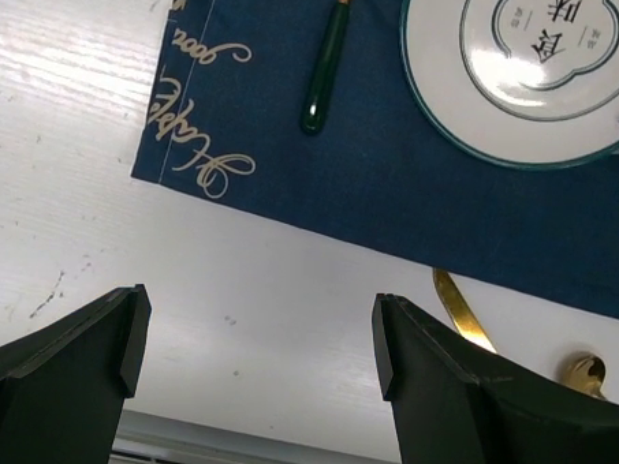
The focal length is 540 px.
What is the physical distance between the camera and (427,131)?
369 millimetres

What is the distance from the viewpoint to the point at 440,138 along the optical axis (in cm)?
37.1

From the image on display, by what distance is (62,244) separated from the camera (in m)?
0.345

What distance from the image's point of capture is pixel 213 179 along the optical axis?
347 millimetres

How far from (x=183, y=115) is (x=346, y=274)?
0.155m

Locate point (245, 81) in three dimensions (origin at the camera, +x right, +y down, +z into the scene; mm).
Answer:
(-41, -96, 343)

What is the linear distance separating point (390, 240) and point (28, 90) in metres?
0.256

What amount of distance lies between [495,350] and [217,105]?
0.270m

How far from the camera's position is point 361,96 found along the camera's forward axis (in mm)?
357

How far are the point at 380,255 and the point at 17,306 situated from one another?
251 millimetres

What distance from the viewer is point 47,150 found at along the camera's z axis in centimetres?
33.3

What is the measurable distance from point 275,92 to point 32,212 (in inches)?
6.94

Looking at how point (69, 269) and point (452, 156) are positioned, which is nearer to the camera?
point (69, 269)

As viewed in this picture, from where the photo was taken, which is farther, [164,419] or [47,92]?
[164,419]

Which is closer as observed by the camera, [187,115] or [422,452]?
[422,452]

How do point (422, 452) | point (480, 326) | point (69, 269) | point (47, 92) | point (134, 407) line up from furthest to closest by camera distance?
point (480, 326) → point (134, 407) → point (69, 269) → point (47, 92) → point (422, 452)

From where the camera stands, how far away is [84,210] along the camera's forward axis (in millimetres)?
344

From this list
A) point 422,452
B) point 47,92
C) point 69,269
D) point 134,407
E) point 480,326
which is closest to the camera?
point 422,452

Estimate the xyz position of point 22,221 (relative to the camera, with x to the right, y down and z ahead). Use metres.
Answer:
(-0.187, -0.007, 0.339)

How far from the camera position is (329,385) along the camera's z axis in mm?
395

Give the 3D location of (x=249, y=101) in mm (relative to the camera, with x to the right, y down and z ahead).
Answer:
(-39, -84, 345)

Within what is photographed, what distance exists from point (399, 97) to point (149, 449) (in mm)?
306

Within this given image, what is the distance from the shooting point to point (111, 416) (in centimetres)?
12.6
